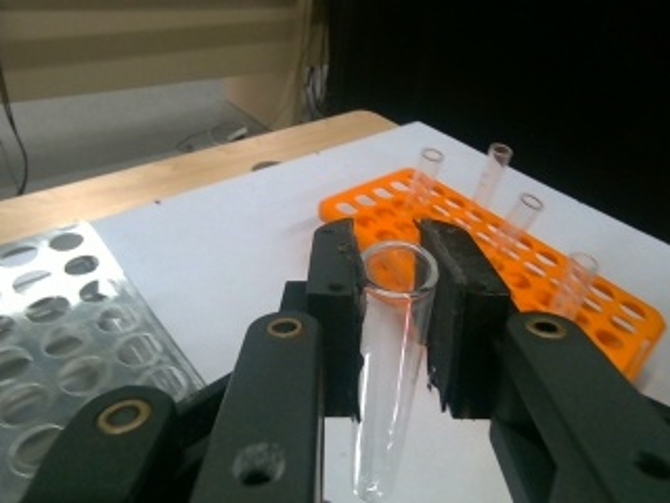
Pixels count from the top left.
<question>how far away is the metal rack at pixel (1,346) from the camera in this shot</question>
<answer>199 mm</answer>
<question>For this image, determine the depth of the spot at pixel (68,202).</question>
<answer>440 mm</answer>
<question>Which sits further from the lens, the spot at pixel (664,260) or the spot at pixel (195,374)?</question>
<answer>The spot at pixel (664,260)</answer>
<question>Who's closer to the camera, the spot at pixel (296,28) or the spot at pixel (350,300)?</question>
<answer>The spot at pixel (350,300)</answer>
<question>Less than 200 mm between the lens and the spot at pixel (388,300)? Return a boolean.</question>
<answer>True</answer>
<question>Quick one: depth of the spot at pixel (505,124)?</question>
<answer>1204 mm</answer>
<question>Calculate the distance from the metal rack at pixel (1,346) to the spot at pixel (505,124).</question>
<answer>1231 mm</answer>
